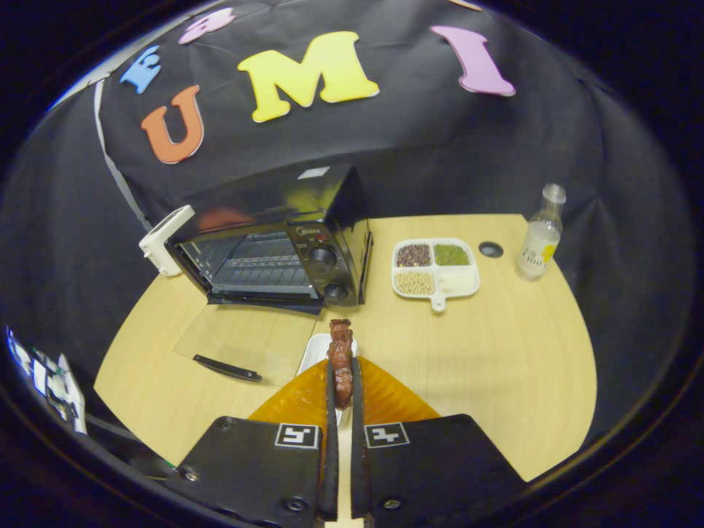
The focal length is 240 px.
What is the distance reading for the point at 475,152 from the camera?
0.504 meters

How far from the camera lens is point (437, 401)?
242 millimetres

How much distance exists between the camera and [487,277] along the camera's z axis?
392 millimetres

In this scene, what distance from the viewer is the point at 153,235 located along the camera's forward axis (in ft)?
1.681

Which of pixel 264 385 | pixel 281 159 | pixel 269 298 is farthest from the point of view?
pixel 281 159

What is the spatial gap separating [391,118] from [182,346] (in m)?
0.784

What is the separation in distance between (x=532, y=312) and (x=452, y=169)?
462mm

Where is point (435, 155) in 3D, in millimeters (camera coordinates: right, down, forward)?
(223, -328, 534)

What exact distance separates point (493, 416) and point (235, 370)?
374 millimetres

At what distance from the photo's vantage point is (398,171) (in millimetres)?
583

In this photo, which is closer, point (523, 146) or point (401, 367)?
point (401, 367)

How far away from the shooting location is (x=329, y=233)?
27.4cm

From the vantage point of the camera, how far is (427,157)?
21.33 inches

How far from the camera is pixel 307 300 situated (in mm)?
390

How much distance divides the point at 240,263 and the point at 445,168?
0.585 metres

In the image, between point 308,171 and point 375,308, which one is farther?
point 308,171

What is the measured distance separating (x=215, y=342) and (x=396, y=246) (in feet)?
1.418

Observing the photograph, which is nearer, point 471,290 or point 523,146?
point 471,290

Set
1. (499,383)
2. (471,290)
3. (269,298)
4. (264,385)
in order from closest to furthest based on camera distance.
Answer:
1. (499,383)
2. (264,385)
3. (471,290)
4. (269,298)

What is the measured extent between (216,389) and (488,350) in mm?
442

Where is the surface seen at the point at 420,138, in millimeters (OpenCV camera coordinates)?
(178, -368, 507)

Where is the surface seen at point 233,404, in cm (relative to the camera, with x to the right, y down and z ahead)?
(-18.6, 25.6, 27.3)

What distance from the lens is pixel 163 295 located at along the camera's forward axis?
53.9 cm
